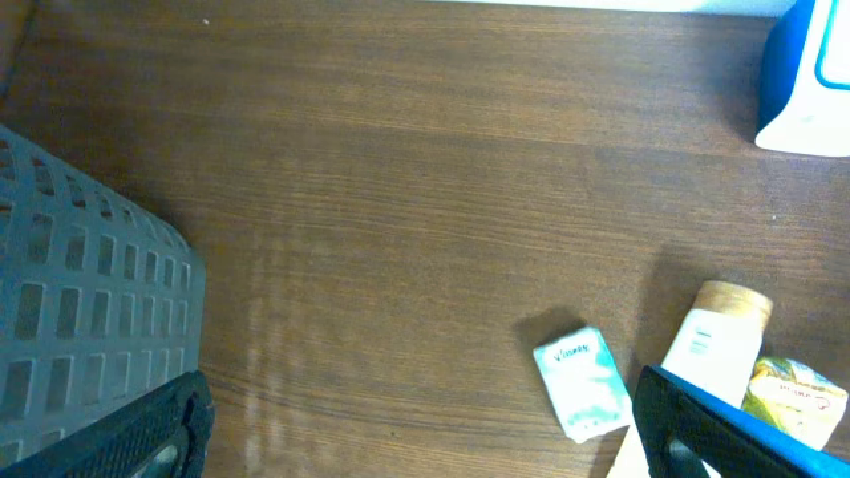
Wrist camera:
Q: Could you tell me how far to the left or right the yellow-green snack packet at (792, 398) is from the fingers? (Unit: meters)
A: 0.27 to the right
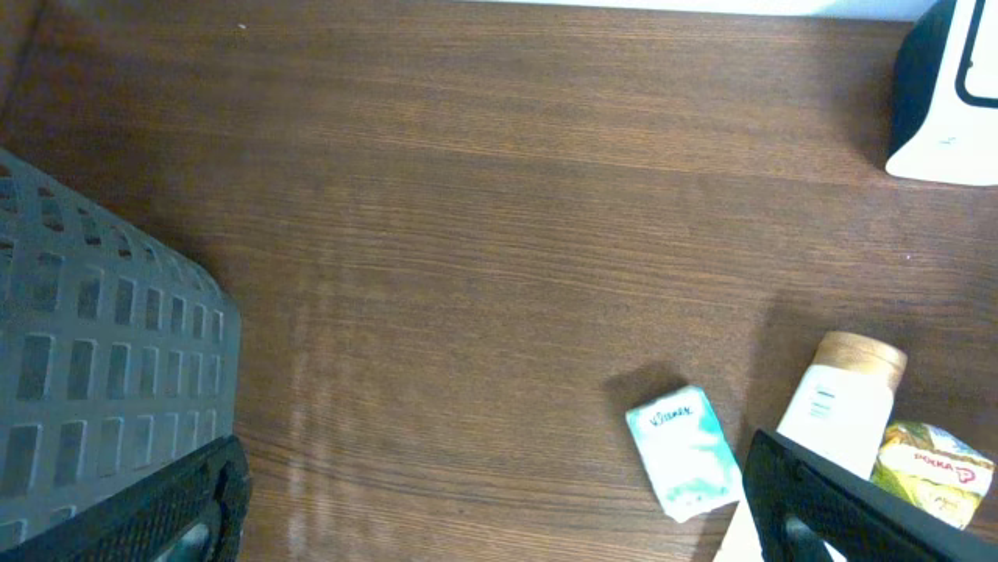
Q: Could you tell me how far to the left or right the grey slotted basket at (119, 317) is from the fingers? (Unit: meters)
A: 0.20 to the left
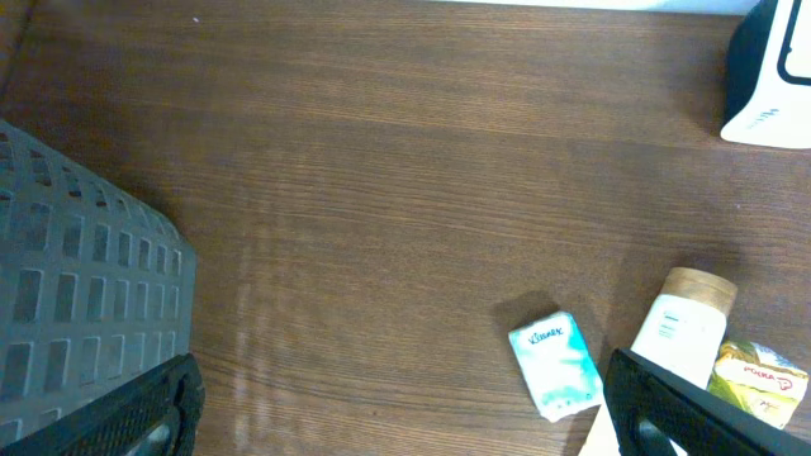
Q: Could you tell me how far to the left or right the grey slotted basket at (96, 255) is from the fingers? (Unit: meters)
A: 0.20 to the left
